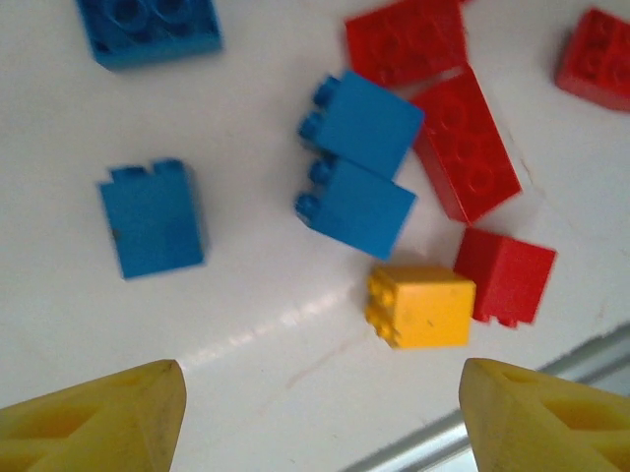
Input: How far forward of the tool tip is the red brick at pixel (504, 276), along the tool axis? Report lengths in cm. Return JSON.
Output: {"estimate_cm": 8.5}
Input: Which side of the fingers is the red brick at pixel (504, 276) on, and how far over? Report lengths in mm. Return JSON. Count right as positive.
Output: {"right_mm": 86}
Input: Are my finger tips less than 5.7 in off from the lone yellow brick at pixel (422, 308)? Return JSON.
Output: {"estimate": true}
